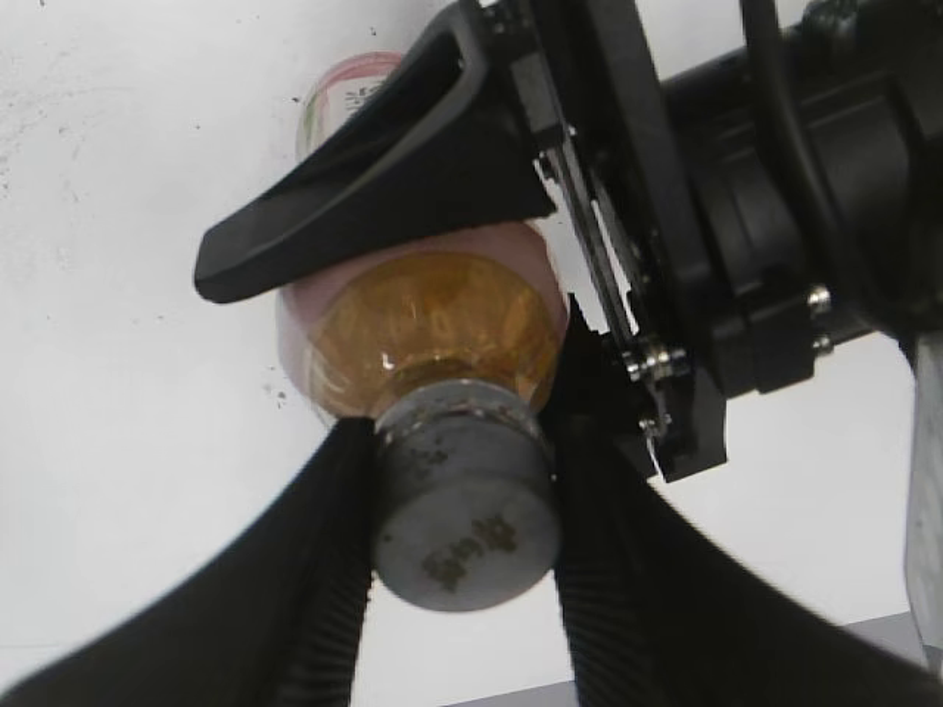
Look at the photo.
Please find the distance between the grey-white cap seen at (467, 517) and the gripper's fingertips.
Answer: 22 mm
